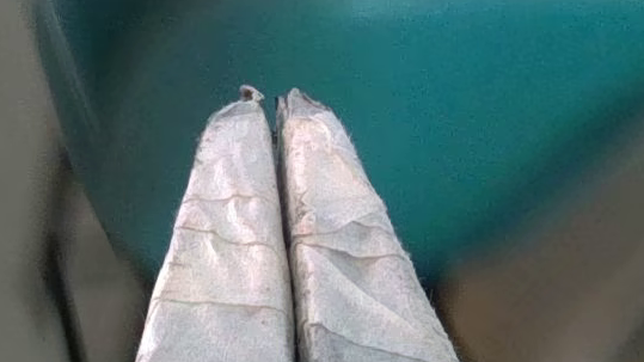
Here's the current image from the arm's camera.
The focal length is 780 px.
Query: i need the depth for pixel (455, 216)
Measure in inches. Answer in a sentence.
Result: The distance between the lens and pixel (455, 216) is 21.7 in.
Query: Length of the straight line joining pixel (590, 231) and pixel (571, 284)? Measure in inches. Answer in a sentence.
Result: The distance from pixel (590, 231) to pixel (571, 284) is 2.9 in.
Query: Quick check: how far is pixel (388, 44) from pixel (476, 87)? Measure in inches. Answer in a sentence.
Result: In the real scene, pixel (388, 44) and pixel (476, 87) are separated by 2.9 in, point to point.
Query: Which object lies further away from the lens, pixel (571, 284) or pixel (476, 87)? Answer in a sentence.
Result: Looking at pixel (571, 284) and pixel (476, 87), the one further back is pixel (571, 284).
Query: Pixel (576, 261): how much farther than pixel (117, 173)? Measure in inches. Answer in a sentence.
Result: The range offset of pixel (576, 261) beyond pixel (117, 173) is 18.1 in.
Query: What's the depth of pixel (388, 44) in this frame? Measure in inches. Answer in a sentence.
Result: The camera sees pixel (388, 44) at a depth of 14.7 in.
